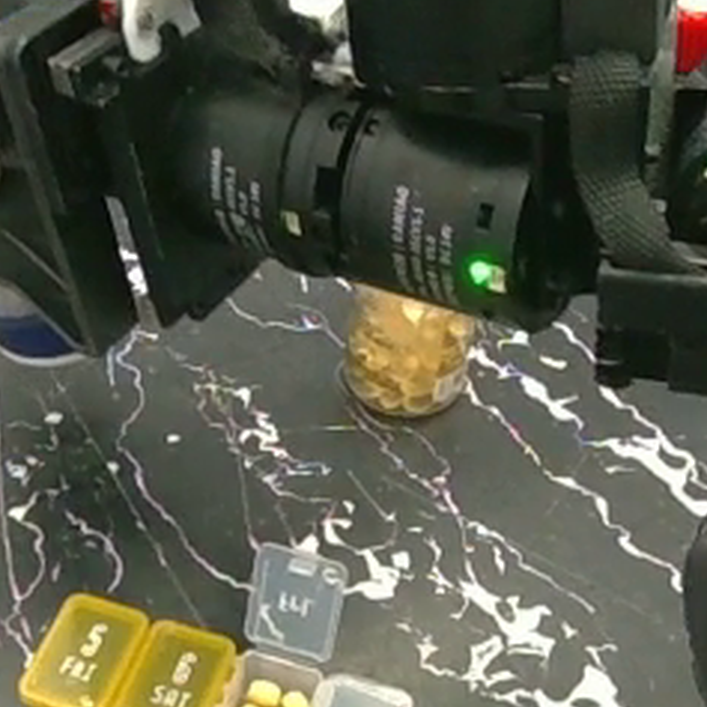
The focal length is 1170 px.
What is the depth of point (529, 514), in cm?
44.2
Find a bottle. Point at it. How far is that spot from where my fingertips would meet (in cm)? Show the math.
Where the fingertips would meet: at (330, 538), depth: about 14.9 cm
Bottle: at (410, 350), depth: about 45.1 cm
Forward = object depth - fingertip depth = 45.1 - 14.9 = 30.2 cm
Right of the fingertips: about 2.7 cm
Down from the fingertips: about -3.4 cm
Distance = sqrt(forward^2 + right^2 + down^2) = sqrt(30.2^2 + 2.7^2 + (-3.4)^2) = 30.5 cm
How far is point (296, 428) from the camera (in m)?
0.47
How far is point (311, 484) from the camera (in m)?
0.45
